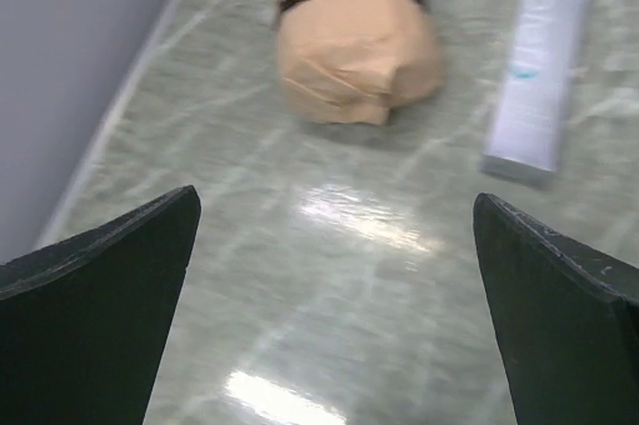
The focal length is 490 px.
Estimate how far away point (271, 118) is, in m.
0.38
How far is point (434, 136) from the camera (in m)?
0.36
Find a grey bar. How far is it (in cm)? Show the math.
Location: (523, 140)
Endpoints: (510, 56), (571, 68)
Span in pixels = √((571 − 510)² + (68 − 56)²) = 62 px
Real span ≈ 4.1 cm
Depth = focal length × real span ÷ span in pixels = 490 × 4.1 ÷ 62 = 32.4 cm
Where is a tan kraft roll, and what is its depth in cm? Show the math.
Location: (359, 53)
Endpoints: (276, 15), (427, 3)
Span in pixels = √((427 − 276)² + (15 − 3)²) = 151 px
Real span ≈ 9.1 cm
Depth = focal length × real span ÷ span in pixels = 490 × 9.1 ÷ 151 = 29.5 cm
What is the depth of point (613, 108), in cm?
35.1
